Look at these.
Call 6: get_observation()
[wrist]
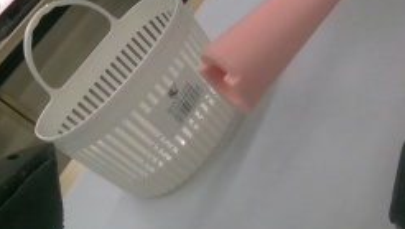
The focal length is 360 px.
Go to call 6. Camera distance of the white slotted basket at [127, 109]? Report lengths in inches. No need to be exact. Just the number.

9

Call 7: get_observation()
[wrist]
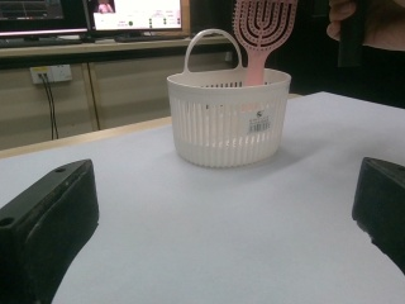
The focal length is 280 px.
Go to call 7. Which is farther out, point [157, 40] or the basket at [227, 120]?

point [157, 40]

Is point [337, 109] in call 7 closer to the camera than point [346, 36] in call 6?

no

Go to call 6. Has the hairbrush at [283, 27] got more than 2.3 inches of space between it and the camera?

yes

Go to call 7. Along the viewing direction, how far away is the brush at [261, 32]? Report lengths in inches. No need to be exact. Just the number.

13

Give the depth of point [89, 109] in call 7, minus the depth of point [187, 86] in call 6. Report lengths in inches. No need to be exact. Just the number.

46

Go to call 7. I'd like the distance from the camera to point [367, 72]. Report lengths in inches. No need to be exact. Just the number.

40

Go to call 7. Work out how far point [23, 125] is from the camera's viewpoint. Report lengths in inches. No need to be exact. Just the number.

51

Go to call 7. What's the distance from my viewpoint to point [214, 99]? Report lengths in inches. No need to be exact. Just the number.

12

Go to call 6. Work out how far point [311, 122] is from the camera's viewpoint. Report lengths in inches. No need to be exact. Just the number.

10

